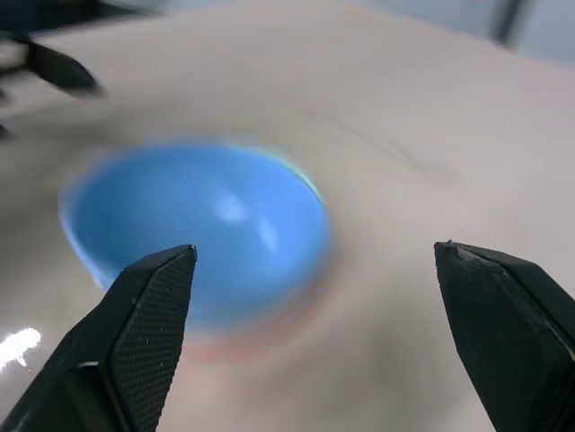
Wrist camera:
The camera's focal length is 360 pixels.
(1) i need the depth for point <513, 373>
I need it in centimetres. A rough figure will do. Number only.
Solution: 7
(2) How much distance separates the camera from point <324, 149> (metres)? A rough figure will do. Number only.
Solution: 0.38
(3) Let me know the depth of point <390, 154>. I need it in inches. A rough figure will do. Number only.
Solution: 15
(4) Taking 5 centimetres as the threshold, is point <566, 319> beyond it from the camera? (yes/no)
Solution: yes
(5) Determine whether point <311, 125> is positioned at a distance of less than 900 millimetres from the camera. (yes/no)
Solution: yes
